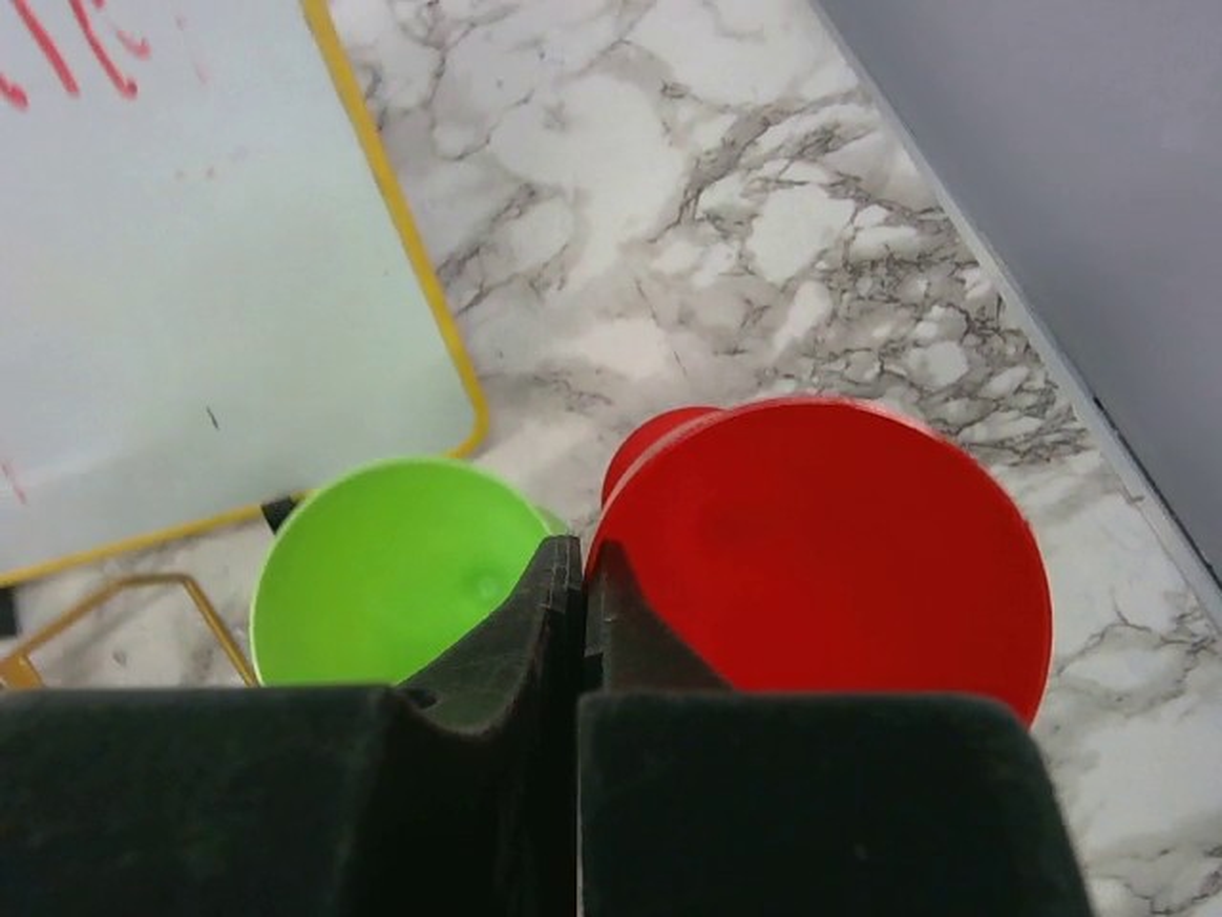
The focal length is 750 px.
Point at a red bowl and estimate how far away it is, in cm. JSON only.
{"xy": [825, 545], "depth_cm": 17.1}
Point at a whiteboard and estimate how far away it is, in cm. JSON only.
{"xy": [226, 335], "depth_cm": 27.0}
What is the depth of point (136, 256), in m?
0.244
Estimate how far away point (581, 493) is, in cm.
35.9
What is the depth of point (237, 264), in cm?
25.2
